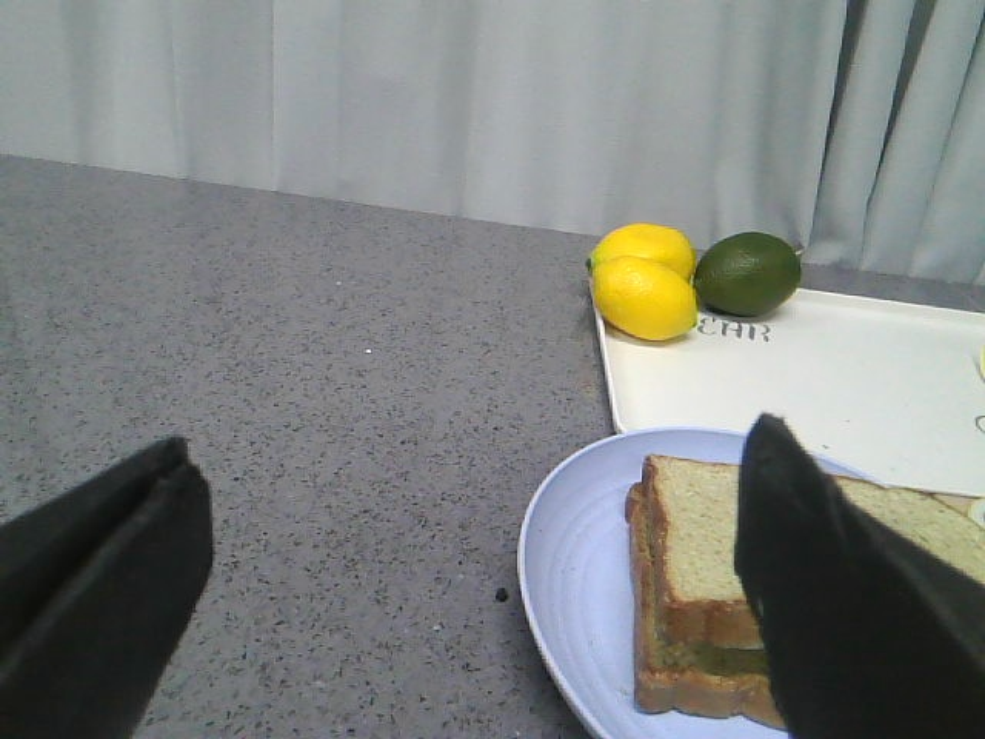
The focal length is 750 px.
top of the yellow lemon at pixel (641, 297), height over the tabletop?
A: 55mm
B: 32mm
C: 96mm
A
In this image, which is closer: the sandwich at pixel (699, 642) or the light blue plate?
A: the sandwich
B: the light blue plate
A
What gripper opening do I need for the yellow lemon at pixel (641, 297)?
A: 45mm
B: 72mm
B
